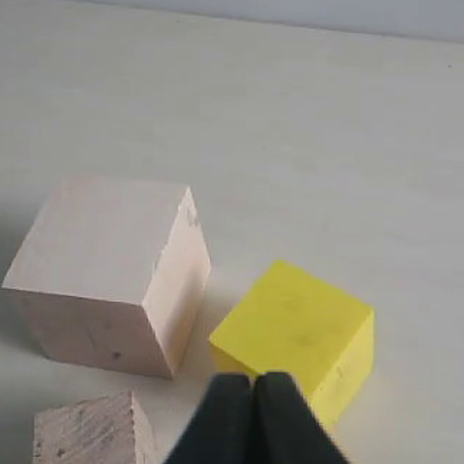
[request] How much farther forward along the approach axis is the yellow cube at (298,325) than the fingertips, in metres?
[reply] Around 0.210 metres to go.
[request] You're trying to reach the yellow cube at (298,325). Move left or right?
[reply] Right!
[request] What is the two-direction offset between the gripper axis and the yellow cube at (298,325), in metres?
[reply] Aligning the claw with the yellow cube at (298,325) in the gripper frame takes 0.028 metres to the right and 0.093 metres down.
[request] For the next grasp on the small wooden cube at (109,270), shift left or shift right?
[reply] My answer: left.
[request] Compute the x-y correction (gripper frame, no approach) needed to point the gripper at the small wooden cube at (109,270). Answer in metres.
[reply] Move the gripper 0.066 metres to the left and 0.071 metres down.
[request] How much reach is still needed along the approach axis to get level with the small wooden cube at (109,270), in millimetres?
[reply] 228 millimetres or so.
